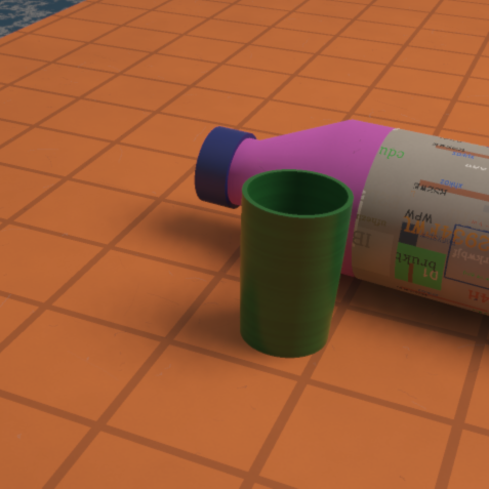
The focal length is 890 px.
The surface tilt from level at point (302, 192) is 88 deg.
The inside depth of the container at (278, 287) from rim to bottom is 0.049 m.
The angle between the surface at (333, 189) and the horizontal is 88 deg.
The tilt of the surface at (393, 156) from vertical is 64 deg.
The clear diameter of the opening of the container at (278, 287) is 0.031 m.
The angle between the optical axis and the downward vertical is 61 deg.
